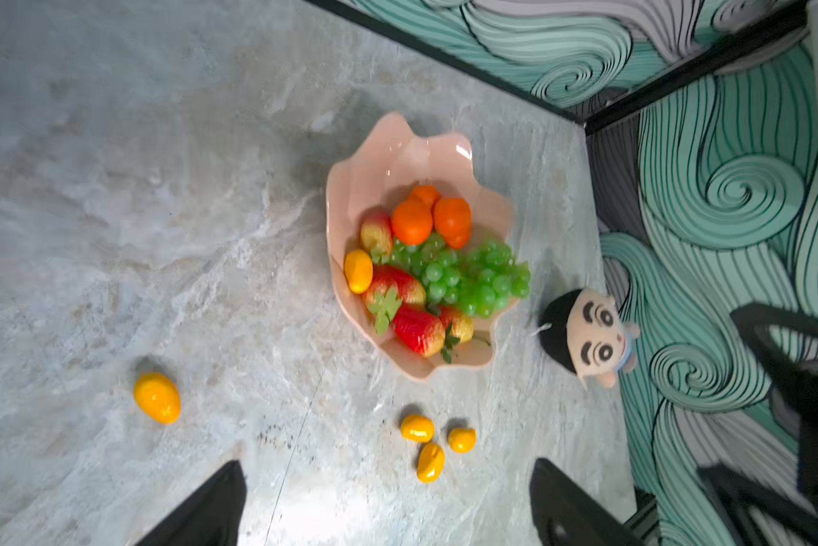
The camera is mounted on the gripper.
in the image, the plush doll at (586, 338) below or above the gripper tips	above
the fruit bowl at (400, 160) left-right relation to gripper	right
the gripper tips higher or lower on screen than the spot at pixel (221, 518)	higher
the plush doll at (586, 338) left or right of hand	right
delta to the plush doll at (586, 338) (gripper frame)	right by 26.8 centimeters; down by 16.0 centimeters; forward by 29.5 centimeters
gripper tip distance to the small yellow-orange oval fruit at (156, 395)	21.3 centimeters
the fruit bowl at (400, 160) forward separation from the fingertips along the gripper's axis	30.7 centimeters
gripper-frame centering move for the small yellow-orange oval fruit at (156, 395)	left by 16.6 centimeters; down by 7.7 centimeters
